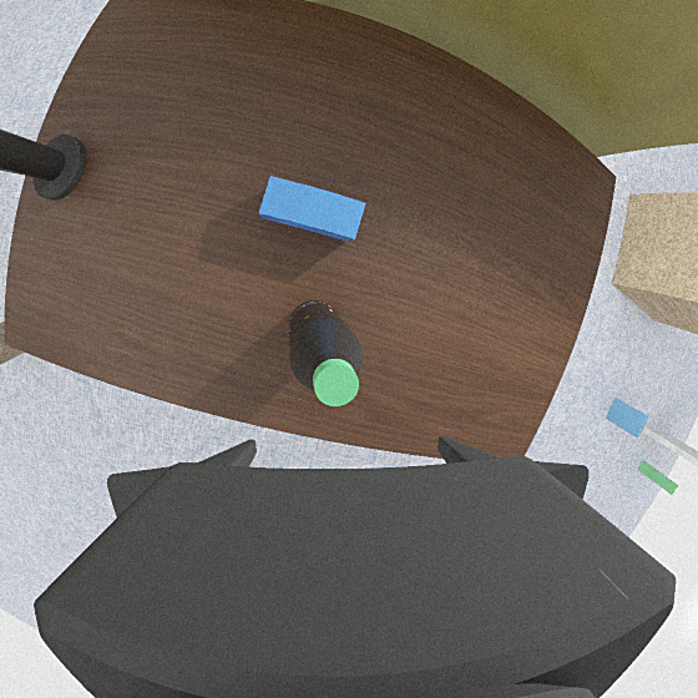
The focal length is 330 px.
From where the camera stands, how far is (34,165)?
207 millimetres

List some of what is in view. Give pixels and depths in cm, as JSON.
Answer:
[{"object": "block", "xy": [312, 208], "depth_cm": 31.7}, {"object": "bottle", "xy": [323, 348], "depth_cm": 24.3}]

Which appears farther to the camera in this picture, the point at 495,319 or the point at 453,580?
the point at 495,319

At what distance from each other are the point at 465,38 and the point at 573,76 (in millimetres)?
182

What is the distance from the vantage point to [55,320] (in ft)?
1.089

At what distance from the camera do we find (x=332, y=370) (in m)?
0.215

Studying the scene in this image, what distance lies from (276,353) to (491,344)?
0.308 metres

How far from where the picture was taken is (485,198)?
0.395 metres

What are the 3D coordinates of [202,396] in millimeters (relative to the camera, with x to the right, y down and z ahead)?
(-194, 63, 403)

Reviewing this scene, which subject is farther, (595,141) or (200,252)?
(595,141)

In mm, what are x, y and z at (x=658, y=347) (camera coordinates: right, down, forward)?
(2268, -14, 1655)

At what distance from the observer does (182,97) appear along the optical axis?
289mm

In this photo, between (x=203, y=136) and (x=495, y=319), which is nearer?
(x=203, y=136)

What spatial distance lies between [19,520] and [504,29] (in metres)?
3.017

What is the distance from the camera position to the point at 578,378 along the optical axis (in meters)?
1.523

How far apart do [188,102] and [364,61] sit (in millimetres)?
230

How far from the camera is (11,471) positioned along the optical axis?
3.549 ft

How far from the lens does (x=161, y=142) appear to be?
0.994ft
